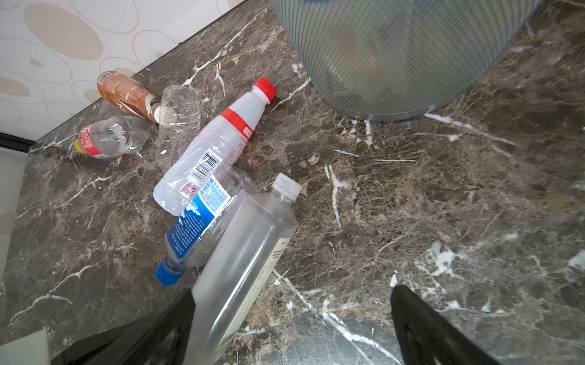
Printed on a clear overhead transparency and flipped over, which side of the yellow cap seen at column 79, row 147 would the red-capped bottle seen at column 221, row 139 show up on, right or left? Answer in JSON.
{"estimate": "left"}

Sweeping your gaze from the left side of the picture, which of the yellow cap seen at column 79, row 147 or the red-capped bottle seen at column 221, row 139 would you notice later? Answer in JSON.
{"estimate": "the red-capped bottle"}

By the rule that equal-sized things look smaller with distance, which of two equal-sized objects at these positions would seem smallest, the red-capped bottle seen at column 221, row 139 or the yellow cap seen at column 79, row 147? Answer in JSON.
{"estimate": "the yellow cap"}

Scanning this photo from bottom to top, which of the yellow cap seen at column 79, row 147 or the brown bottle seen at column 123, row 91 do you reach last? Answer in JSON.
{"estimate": "the brown bottle"}

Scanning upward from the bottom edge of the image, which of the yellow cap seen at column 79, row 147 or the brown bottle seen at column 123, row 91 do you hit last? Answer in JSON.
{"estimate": "the brown bottle"}

